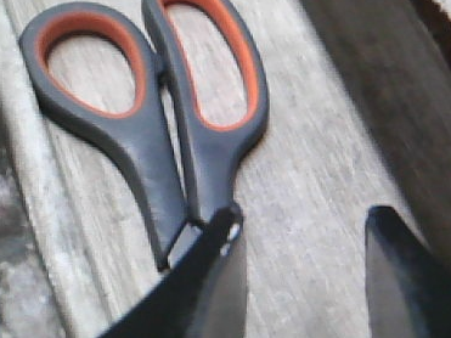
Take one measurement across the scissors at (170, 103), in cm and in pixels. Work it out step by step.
Real size ≈ 7.7 cm
Endpoints: (100, 5), (231, 187)
Size in pixels = √((231 - 100)² + (187 - 5)²) = 224 px
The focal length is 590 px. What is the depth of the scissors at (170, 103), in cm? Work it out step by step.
Depth = focal length × real size / size in pixels = 590 × 7.7 / 224 = 20.3 cm
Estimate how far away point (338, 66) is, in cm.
23.9
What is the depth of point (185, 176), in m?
0.18
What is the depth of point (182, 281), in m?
0.09
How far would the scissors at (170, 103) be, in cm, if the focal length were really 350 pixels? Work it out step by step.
Depth = focal length × real size / size in pixels = 350 × 7.7 / 224 = 12.0 cm
